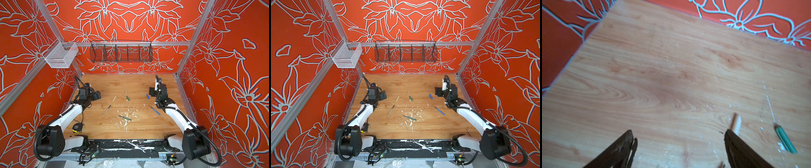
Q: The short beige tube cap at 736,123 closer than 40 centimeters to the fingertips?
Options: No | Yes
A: Yes
